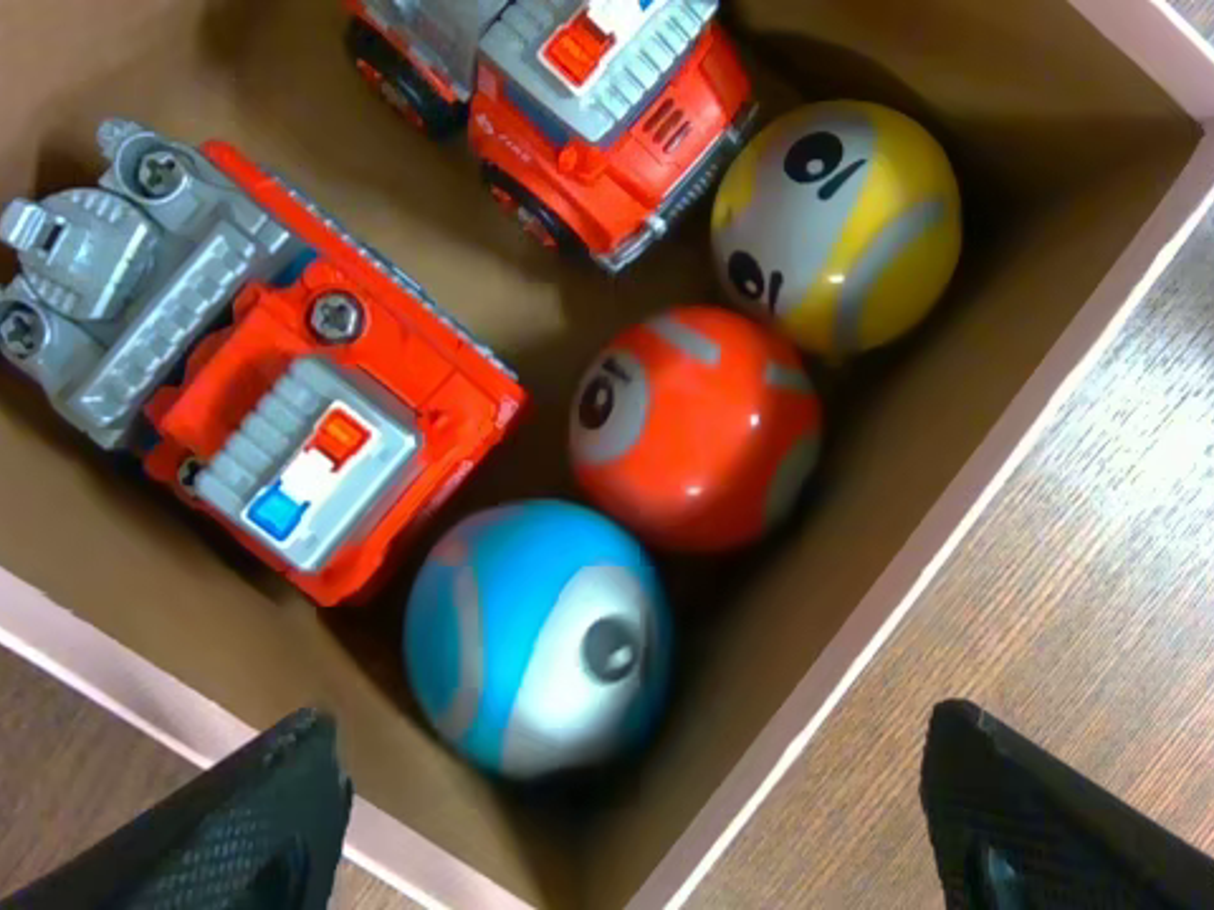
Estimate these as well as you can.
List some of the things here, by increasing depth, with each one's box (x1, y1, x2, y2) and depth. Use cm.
red toy fire truck: [346, 0, 754, 273]; 15.8 cm
blue ball: [405, 500, 670, 779]; 17.2 cm
yellow ball: [713, 101, 961, 356]; 17.8 cm
red ball: [569, 306, 822, 551]; 17.9 cm

